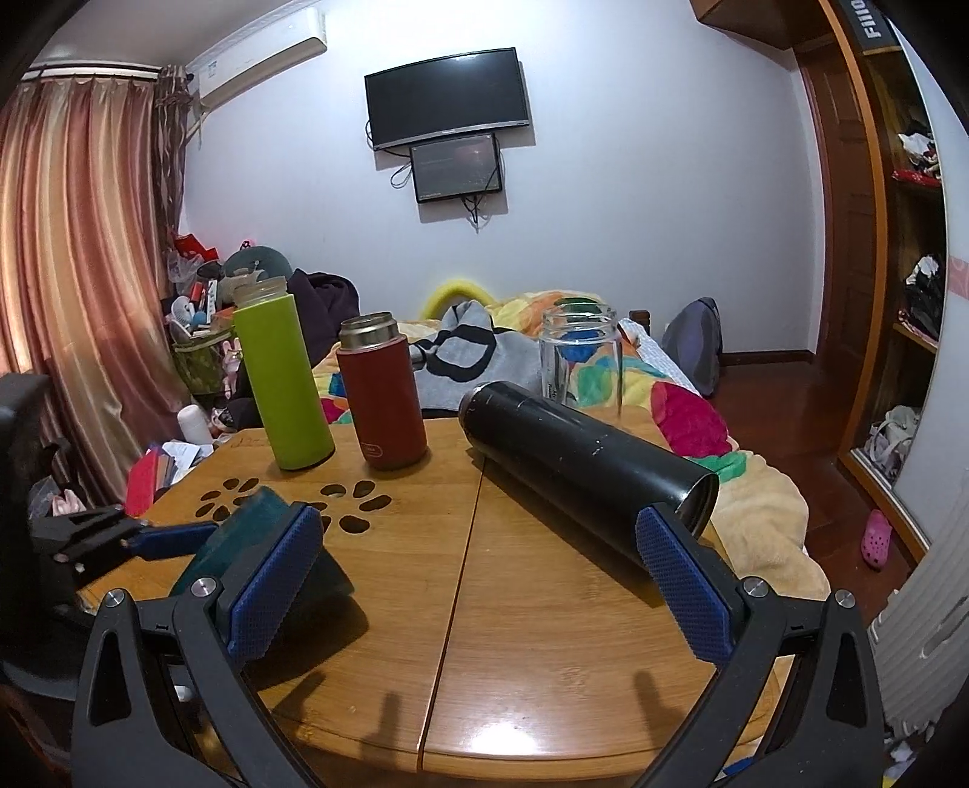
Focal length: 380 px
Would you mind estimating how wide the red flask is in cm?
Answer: Just about 5.8 centimetres.
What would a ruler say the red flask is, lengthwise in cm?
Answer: around 13.0 centimetres
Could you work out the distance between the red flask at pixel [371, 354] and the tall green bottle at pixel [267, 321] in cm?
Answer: It comes to 10.8 centimetres.
